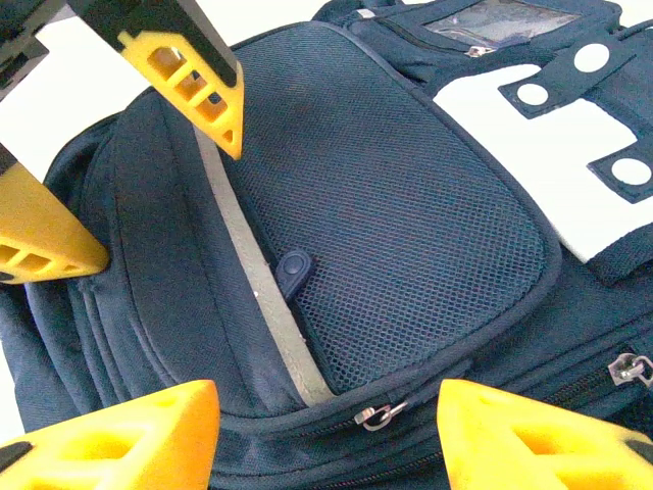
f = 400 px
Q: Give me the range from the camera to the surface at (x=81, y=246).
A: Around 189 mm.
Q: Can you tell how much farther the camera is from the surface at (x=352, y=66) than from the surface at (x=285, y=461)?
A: Around 86 mm.
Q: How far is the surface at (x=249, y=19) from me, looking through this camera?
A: Around 459 mm.
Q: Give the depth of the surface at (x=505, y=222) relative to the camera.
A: Around 152 mm.
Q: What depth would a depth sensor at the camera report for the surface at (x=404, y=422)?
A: Around 130 mm.
